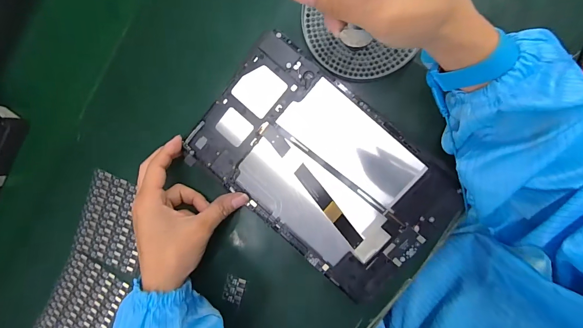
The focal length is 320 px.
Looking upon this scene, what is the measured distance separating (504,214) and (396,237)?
119 mm

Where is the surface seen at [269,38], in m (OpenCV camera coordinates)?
(-0.021, -0.119, 0.306)

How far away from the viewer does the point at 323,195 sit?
0.315 metres

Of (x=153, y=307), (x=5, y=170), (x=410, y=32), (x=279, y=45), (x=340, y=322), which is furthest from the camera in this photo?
(x=5, y=170)

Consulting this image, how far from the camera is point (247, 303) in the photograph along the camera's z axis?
352mm

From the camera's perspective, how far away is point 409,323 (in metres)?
0.351

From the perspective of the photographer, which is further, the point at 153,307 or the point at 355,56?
the point at 355,56

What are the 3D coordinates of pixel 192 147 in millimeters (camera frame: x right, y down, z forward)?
(-100, -16, 327)

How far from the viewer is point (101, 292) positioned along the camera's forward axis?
1.223 feet

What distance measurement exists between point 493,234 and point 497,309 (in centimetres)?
8.7

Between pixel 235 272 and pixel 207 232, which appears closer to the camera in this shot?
pixel 207 232

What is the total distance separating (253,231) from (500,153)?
9.55 inches

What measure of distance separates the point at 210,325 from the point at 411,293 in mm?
223

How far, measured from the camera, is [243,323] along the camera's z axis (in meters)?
0.353

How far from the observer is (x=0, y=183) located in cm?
38.1

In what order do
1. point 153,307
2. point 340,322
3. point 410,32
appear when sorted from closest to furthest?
point 410,32 → point 153,307 → point 340,322

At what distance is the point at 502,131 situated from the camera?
0.842ft

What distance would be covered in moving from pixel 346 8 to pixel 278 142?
6.12 inches

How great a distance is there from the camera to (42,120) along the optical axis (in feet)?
1.231

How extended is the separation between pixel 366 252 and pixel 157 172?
0.214 meters

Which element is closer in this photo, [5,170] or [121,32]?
[121,32]

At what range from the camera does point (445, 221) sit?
1.010 ft

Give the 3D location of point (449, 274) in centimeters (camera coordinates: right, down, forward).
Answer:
(16.9, 11.9, 34.7)
